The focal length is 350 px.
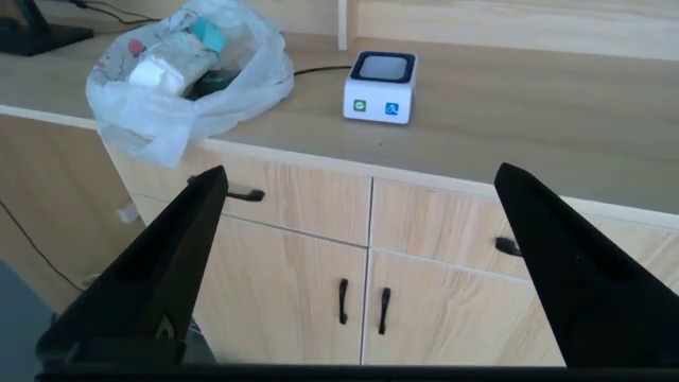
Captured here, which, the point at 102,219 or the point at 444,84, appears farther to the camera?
the point at 102,219

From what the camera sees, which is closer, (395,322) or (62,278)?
(395,322)

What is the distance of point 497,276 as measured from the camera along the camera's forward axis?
19.61 inches

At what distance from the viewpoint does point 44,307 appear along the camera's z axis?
1.296 meters

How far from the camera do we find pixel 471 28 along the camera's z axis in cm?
72.3

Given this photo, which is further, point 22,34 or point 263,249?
point 22,34

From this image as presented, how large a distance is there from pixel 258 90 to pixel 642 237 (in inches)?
20.20

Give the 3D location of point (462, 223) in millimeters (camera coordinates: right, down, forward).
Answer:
(160, 41, 451)

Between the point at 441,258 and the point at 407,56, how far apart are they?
30.0cm

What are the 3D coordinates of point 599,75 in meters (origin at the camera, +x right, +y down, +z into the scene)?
(0.458, -0.204, 0.603)

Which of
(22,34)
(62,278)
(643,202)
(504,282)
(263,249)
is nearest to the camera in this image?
(643,202)

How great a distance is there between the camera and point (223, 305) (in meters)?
0.822

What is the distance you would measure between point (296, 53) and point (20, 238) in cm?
115.7

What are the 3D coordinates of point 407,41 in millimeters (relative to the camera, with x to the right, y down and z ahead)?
(150, -325, 750)

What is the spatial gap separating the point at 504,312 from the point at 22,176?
1407 mm

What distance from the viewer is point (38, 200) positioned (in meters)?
1.159

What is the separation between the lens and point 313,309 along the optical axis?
27.89 inches

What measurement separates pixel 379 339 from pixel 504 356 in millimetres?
234

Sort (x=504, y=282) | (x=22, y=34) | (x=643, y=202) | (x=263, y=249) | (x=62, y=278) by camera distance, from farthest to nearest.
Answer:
1. (x=62, y=278)
2. (x=22, y=34)
3. (x=263, y=249)
4. (x=504, y=282)
5. (x=643, y=202)

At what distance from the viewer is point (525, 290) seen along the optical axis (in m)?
0.502

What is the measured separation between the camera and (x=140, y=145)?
463mm

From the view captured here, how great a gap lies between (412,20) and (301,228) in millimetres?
516

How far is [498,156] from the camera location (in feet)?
1.410
